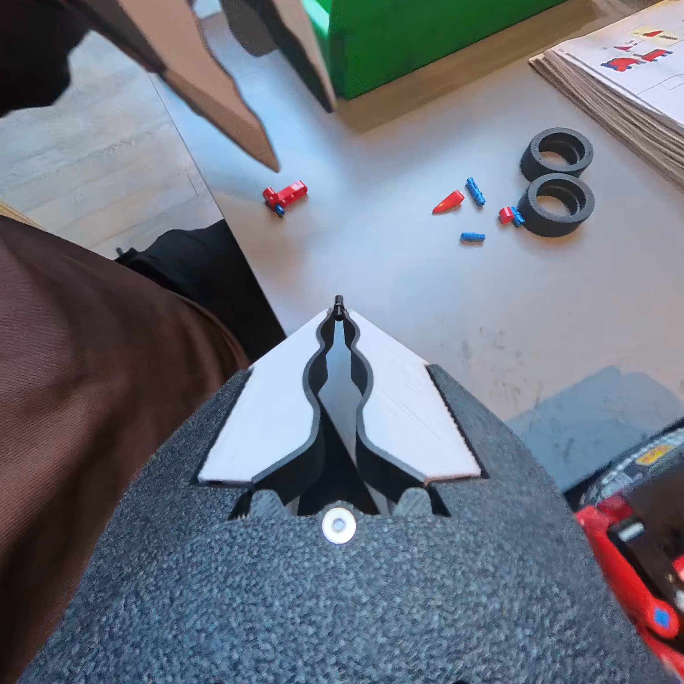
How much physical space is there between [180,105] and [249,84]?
6.7 cm

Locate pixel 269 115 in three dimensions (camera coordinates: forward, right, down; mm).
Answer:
(254, -64, -201)

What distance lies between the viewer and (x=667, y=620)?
0.257 feet

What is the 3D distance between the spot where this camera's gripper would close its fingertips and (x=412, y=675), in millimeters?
130

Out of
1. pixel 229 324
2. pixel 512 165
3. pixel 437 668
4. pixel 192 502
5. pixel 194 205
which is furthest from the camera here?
pixel 194 205

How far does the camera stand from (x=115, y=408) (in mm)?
148

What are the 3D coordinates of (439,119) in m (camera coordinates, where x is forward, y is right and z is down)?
(0.239, 0.081, -0.185)

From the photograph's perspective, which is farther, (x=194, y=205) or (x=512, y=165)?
(x=194, y=205)

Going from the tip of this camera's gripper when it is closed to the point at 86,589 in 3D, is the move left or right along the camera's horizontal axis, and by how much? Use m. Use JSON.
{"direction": "left", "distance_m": 0.042}

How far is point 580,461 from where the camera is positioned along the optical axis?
15.4 cm

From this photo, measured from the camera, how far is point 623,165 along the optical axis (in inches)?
8.31

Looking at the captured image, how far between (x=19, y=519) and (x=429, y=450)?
15.7 centimetres

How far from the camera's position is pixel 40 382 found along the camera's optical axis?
13.0cm

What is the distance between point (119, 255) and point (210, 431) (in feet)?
4.010

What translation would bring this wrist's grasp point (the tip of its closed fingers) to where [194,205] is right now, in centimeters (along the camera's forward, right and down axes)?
(95.6, -56.9, -51.4)

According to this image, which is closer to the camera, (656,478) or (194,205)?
(656,478)

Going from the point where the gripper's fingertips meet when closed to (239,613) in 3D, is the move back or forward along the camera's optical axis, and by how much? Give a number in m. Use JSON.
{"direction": "back", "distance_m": 0.111}

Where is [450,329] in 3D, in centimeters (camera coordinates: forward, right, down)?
(18.2, 6.9, -0.8)

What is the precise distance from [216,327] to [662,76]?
0.399 m

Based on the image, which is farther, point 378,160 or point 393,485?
point 378,160

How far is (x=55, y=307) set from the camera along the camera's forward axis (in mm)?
150

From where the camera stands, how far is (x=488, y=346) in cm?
17.7

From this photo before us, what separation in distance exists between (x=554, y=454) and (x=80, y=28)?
1.354 feet

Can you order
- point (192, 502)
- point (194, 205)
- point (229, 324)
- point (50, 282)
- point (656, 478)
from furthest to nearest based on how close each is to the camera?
1. point (194, 205)
2. point (229, 324)
3. point (50, 282)
4. point (656, 478)
5. point (192, 502)

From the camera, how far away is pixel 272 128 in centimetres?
24.9

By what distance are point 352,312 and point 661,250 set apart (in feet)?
0.715

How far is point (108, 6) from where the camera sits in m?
0.115
